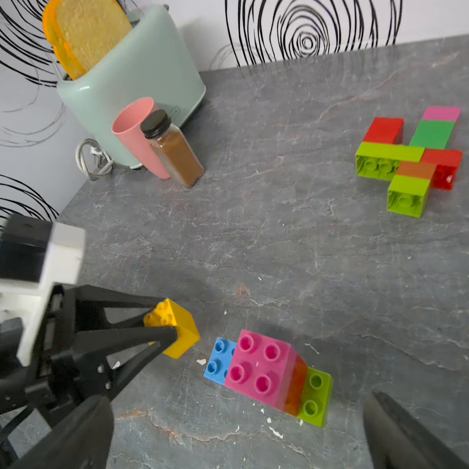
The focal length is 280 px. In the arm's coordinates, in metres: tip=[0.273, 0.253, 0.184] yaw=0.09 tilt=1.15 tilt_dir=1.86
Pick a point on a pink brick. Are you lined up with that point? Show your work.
Pink brick: pixel (259, 368)
Where the gripper would land if lowered vertically: (325, 446)
Error right in the picture ≈ -0.012 m
Error up in the picture ≈ 0.026 m
Picture right, in the arm's axes = (cos(yaw), sin(yaw)) = (cos(0.09), sin(0.09)) = (0.996, 0.090)
Picture up, in the arm's axes = (-sin(yaw), cos(yaw)) = (-0.090, 0.996)
Move = error right × picture right + error up × picture up = -0.012 × (0.996, 0.090) + 0.026 × (-0.090, 0.996) = (-0.014, 0.025) m
Target = tip + move = (0.273, 0.253) + (-0.014, 0.025) = (0.259, 0.278) m
Length of the move = √((-0.014)² + 0.025²) = 0.029 m
Lined up (within 0.02 m)? 0.029 ≥ 0.02, so no
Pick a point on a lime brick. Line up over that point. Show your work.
Lime brick: pixel (315, 394)
Where the gripper would land if lowered vertically: (325, 446)
Error right in the picture ≈ 0.007 m (as if seen from straight overhead; perspective puts the point's pixel left of the landing spot)
Error up in the picture ≈ 0.023 m
Picture right, in the arm's axes = (cos(yaw), sin(yaw)) = (cos(0.09), sin(0.09)) = (0.996, 0.090)
Picture up, in the arm's axes = (-sin(yaw), cos(yaw)) = (-0.090, 0.996)
Move = error right × picture right + error up × picture up = 0.007 × (0.996, 0.090) + 0.023 × (-0.090, 0.996) = (0.005, 0.024) m
Target = tip + move = (0.273, 0.253) + (0.005, 0.024) = (0.278, 0.277) m
Length of the move = √(0.005² + 0.024²) = 0.025 m
Lined up before moving (within 0.02 m)? 0.025 ≥ 0.02, so no
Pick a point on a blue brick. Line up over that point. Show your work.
Blue brick: pixel (219, 360)
Where the gripper would land if lowered vertically: (325, 446)
Error right in the picture ≈ -0.066 m
Error up in the picture ≈ 0.051 m
Picture right, in the arm's axes = (cos(yaw), sin(yaw)) = (cos(0.09), sin(0.09)) = (0.996, 0.090)
Picture up, in the arm's axes = (-sin(yaw), cos(yaw)) = (-0.090, 0.996)
Move = error right × picture right + error up × picture up = -0.066 × (0.996, 0.090) + 0.051 × (-0.090, 0.996) = (-0.070, 0.045) m
Target = tip + move = (0.273, 0.253) + (-0.070, 0.045) = (0.203, 0.298) m
Length of the move = √((-0.070)² + 0.045²) = 0.083 m
Lined up before moving (within 0.02 m)? 0.083 ≥ 0.02, so no
